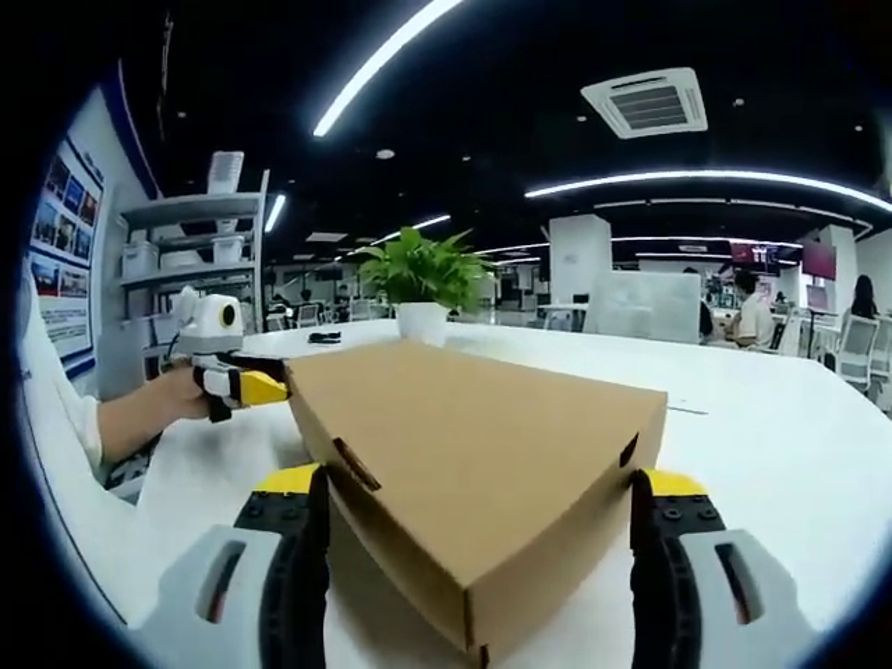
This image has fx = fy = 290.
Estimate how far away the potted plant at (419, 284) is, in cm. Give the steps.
Actual size ~ 24.9 cm
Edges: (392, 303), (467, 252)
Apparent size = sqrt((467 - 392)**2 + (303 - 252)**2) = 91 px
Depth = focal length * actual size / apparent size = 290 * 24.9 / 91 = 79.4 cm
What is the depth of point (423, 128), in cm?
240.1
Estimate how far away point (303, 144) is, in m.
2.274
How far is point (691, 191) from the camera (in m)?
3.053
